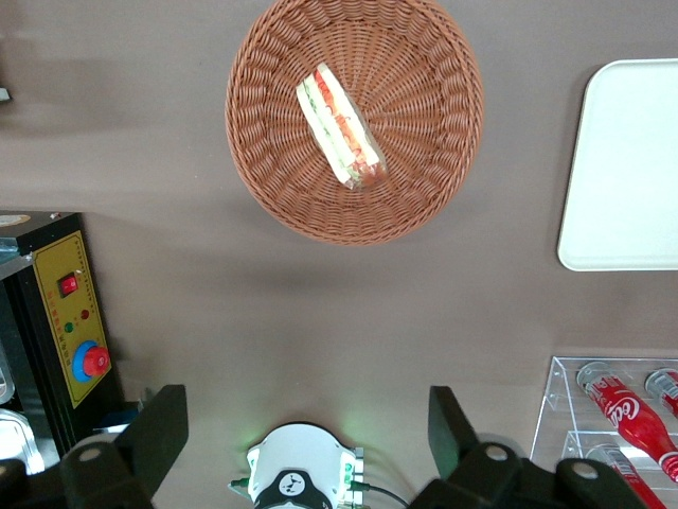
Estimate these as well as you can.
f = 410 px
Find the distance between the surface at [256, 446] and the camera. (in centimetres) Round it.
71 cm
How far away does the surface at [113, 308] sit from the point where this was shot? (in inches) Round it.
25 in
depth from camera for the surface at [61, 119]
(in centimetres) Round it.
53 cm
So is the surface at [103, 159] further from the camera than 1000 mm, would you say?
Nope
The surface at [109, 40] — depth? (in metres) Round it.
0.49 m
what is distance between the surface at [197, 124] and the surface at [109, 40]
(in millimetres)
136 mm
